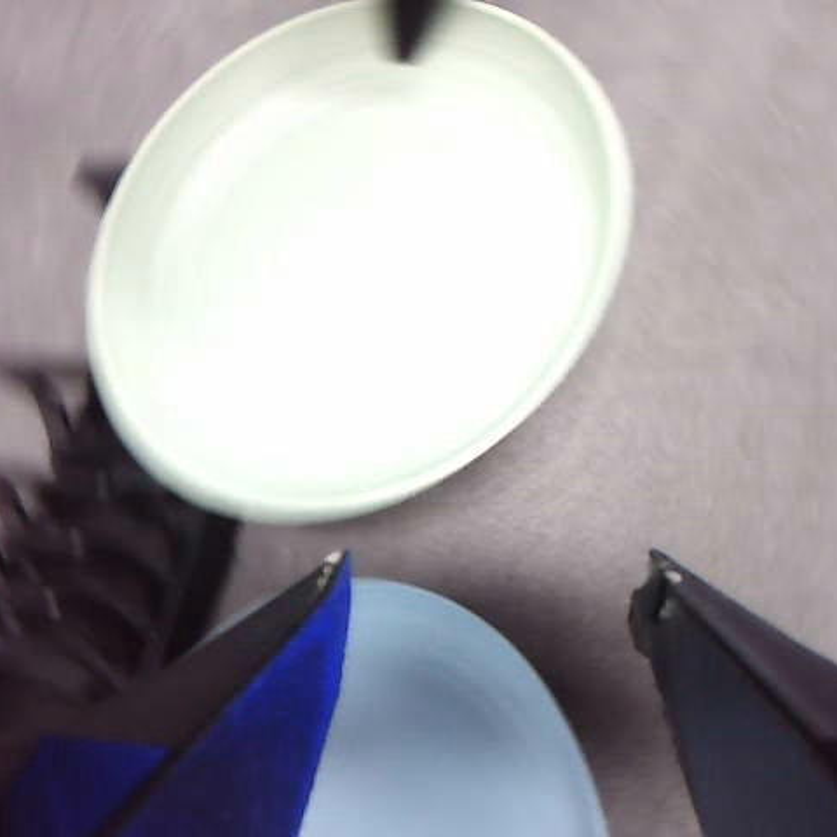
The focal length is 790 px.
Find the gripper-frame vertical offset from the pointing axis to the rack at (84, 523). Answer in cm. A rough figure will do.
down 9 cm
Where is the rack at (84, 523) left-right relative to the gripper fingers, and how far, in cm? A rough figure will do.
left 18 cm
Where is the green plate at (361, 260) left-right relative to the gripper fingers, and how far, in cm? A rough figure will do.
left 6 cm
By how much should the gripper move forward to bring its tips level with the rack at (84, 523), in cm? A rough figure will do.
~20 cm
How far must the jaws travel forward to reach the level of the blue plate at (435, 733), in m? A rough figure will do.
~0.13 m
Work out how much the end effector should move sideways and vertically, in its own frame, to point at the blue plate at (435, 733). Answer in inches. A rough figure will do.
left 1 in; down 6 in
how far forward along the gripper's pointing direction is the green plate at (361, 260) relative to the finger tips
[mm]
~222 mm
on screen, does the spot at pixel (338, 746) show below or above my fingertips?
below
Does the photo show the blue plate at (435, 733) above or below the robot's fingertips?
below
